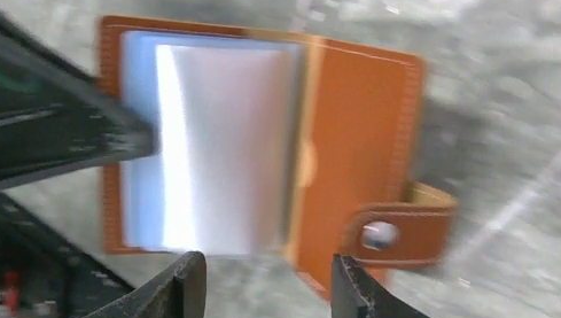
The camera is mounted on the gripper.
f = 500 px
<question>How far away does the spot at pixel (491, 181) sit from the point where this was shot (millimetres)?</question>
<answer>196 mm</answer>
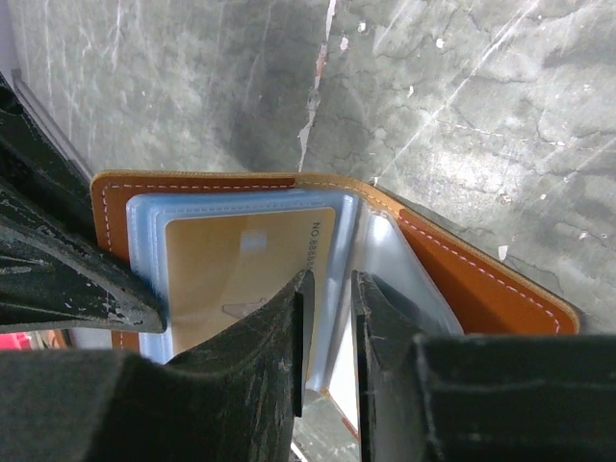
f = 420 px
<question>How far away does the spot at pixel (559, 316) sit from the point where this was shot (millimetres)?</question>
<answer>97 mm</answer>
